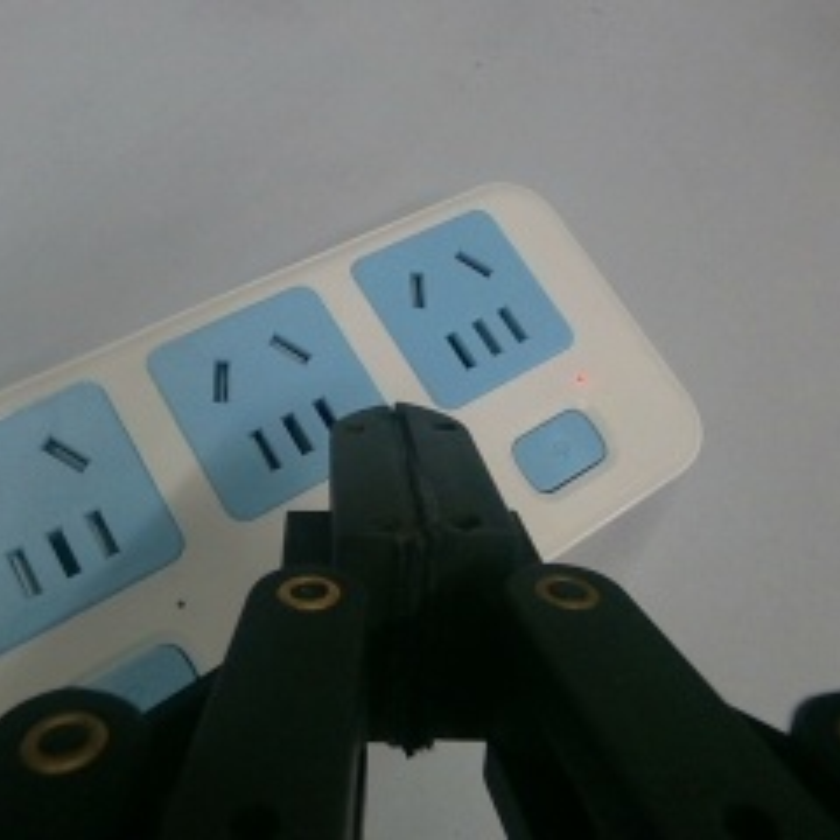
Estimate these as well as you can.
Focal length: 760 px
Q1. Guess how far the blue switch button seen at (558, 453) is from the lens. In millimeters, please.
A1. 140

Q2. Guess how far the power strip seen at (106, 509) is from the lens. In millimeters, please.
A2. 120

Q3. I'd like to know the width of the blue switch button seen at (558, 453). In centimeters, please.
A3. 1.1

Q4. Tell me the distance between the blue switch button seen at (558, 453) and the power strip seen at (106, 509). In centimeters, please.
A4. 8.0

